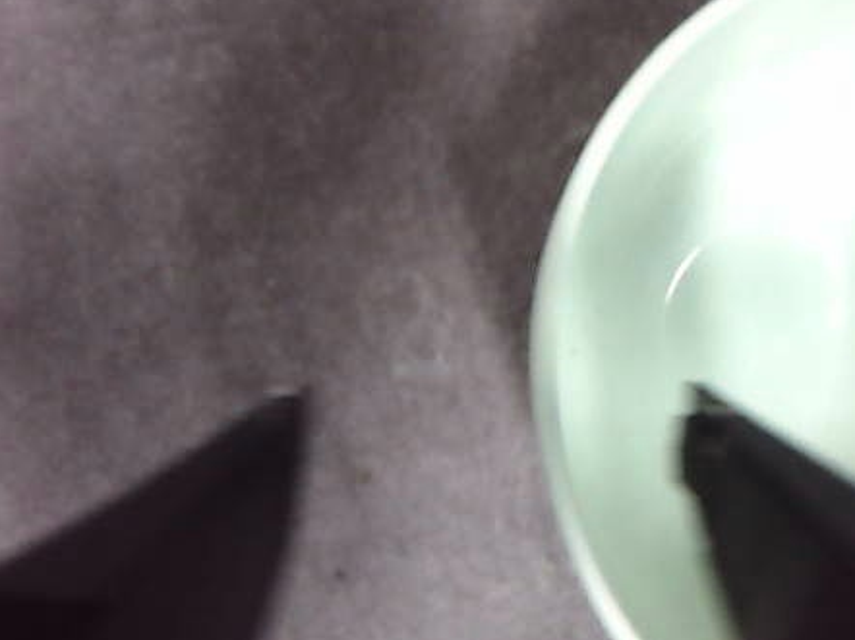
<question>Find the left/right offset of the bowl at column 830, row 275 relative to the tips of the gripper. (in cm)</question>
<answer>7.4 centimeters right, more or less.</answer>
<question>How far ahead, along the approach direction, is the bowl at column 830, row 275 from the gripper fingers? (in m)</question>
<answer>About 0.063 meters, forward only.</answer>
